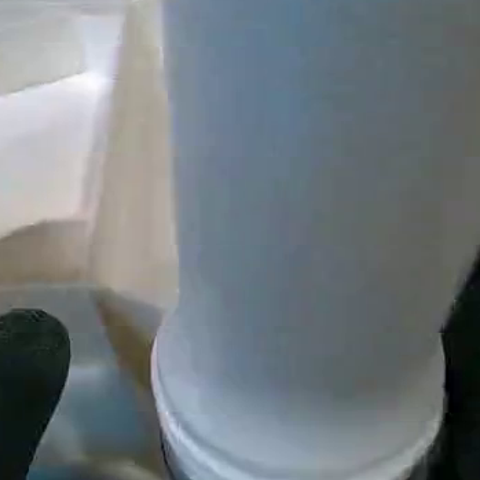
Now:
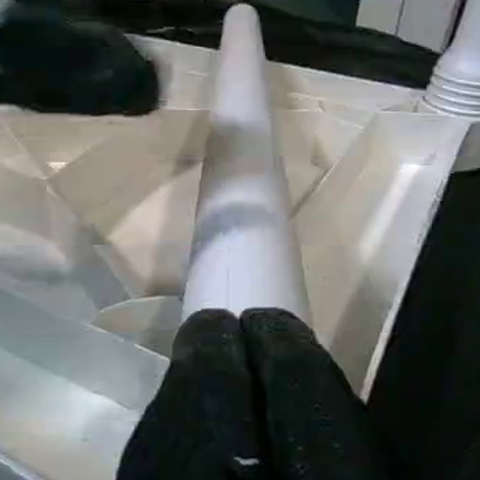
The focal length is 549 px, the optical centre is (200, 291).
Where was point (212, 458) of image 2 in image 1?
on the gripper
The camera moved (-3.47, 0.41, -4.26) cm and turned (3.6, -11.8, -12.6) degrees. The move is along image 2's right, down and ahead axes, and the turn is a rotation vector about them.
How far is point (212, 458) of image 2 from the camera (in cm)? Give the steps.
Same point in image 1: it moves with the camera, so can't triangulate
Depth by eye ≈ 7.3 cm
